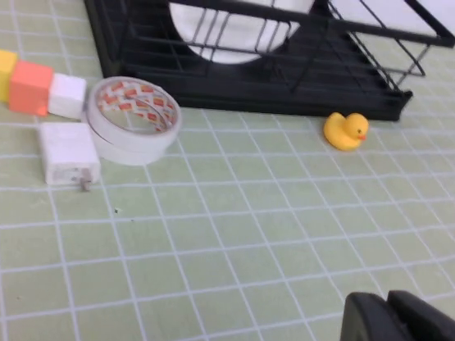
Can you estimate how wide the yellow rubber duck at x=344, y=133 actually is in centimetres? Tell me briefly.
The yellow rubber duck at x=344, y=133: about 5.0 cm.
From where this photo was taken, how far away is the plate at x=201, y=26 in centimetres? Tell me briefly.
61.2 cm, roughly.
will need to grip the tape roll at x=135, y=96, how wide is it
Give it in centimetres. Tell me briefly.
9.2 cm, roughly.
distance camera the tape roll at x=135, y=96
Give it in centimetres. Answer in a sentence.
The camera is 52.5 cm from the tape roll at x=135, y=96.
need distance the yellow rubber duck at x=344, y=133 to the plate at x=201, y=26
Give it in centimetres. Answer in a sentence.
My estimate is 21.9 cm.
